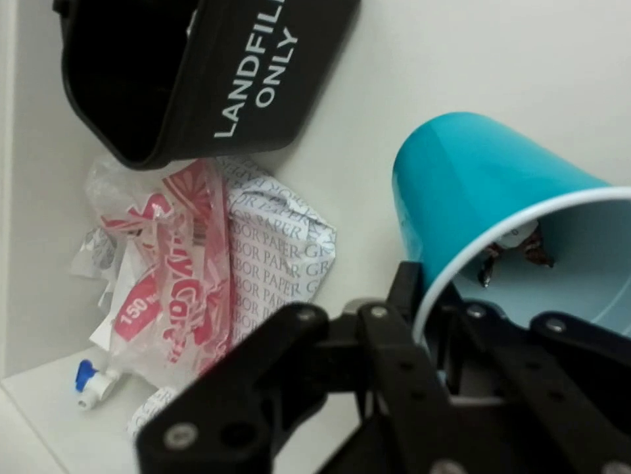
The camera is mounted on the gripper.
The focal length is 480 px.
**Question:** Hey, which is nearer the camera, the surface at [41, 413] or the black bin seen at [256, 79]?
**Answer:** the black bin seen at [256, 79]

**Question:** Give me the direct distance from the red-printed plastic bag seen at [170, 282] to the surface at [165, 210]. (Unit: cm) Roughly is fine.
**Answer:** 8cm

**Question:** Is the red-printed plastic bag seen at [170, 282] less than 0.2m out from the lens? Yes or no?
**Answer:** no

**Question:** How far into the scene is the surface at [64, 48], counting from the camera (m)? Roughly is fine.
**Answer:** 0.38m

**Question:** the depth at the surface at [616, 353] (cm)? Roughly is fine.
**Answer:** 10cm

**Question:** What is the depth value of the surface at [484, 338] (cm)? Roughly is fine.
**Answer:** 11cm

